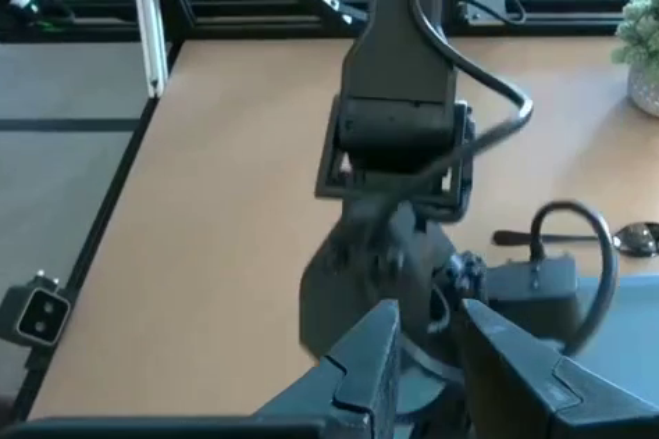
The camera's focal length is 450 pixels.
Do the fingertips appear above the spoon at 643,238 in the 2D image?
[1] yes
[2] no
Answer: 2
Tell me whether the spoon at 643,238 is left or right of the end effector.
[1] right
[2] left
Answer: 1
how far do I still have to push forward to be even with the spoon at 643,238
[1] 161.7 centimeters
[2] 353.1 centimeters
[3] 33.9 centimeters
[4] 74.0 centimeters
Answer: 3
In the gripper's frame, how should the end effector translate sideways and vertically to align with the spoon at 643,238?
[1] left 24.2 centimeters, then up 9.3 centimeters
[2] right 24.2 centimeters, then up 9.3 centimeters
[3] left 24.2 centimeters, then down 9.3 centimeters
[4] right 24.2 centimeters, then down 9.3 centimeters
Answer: 4
